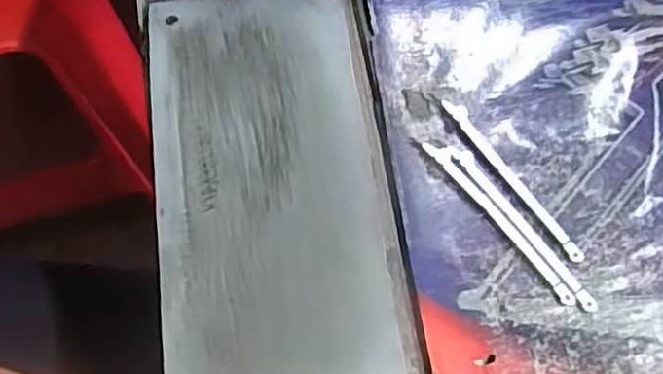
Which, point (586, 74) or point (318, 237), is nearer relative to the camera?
point (318, 237)

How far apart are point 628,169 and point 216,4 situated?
205mm

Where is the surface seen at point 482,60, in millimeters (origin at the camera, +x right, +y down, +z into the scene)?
(72, -61, 340)

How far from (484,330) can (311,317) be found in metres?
0.07

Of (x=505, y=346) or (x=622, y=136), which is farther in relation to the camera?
(x=622, y=136)

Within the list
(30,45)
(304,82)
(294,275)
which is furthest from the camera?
(30,45)

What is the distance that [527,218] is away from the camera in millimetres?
316

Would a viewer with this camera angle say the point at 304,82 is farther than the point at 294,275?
Yes

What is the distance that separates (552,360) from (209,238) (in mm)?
149

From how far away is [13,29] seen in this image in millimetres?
557

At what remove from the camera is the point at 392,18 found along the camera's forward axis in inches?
13.43

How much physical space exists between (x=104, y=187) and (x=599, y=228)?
617mm

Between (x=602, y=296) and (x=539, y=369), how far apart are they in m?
0.04

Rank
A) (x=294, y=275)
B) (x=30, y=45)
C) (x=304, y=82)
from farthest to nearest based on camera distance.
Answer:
(x=30, y=45)
(x=304, y=82)
(x=294, y=275)

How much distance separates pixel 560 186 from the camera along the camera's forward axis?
0.32 metres

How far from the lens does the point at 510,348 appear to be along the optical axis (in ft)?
0.96

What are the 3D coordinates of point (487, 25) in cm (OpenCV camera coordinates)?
(7.6, -7.9, 34.8)

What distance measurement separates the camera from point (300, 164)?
30.6cm

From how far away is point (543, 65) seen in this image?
1.125 feet

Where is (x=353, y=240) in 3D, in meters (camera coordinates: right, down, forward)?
(0.009, 0.022, 0.296)

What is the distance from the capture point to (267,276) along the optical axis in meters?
0.29

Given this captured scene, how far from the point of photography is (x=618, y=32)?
350 mm

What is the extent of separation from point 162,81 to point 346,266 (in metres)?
0.12
